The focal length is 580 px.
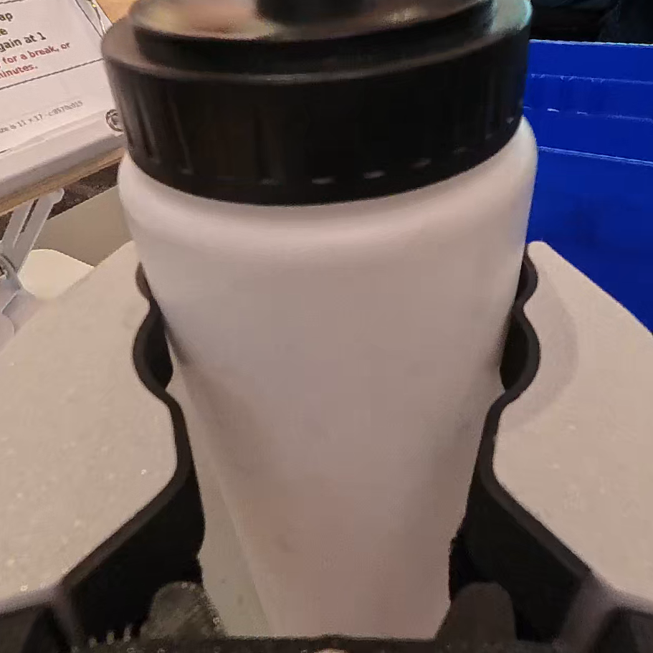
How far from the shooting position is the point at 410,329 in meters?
0.09

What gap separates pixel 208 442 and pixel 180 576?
4.4 cm

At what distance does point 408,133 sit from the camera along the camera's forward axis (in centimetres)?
6.9

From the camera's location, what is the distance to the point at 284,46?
64 mm

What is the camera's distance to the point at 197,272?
0.273 ft

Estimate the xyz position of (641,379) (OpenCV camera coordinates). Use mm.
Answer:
(47, 7, 86)

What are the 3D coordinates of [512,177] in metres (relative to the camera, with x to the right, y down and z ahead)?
(0.027, -0.022, 0.081)

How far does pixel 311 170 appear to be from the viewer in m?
0.07

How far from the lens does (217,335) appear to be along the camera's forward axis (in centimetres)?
9.1

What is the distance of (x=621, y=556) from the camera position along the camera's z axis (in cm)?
6.5

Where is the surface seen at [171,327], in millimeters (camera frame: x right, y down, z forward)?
(-27, -1, 103)

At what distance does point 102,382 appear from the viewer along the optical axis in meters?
0.09

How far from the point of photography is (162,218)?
81mm
